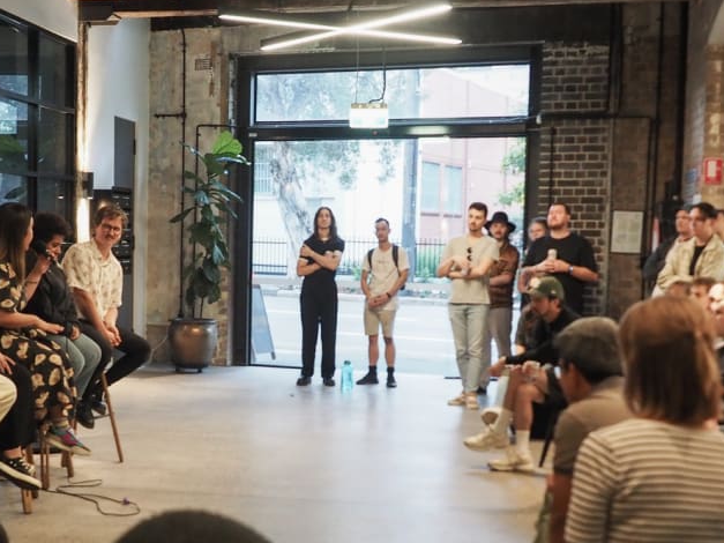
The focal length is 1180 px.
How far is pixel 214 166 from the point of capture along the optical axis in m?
11.4

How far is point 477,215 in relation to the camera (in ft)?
32.5

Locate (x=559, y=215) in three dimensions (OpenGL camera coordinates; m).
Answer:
(1.60, 0.45, -9.78)

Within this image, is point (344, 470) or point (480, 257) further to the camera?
point (480, 257)

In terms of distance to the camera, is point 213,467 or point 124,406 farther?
point 124,406

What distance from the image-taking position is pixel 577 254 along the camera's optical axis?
9942 mm

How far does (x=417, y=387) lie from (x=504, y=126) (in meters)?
2.77

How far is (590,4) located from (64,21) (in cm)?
463

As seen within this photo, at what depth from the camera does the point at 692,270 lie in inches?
306

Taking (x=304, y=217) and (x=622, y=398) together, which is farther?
(x=304, y=217)

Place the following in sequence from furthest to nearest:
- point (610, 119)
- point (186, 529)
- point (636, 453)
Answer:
point (610, 119) > point (636, 453) > point (186, 529)

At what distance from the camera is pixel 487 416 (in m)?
7.58

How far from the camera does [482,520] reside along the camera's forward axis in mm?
5698

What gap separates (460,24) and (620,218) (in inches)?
94.1

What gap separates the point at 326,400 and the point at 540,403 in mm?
3034

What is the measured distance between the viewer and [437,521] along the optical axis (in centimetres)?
564

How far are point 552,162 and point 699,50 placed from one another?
75.2 inches

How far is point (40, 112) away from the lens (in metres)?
10.00

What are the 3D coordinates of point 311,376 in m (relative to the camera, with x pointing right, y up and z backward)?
(-0.47, -0.96, -10.76)

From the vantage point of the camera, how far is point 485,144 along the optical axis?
12046mm

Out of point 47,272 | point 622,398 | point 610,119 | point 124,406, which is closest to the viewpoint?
point 622,398

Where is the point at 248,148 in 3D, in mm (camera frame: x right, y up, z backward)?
(-1184, 1280, -12325)

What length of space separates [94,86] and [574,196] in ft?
15.1
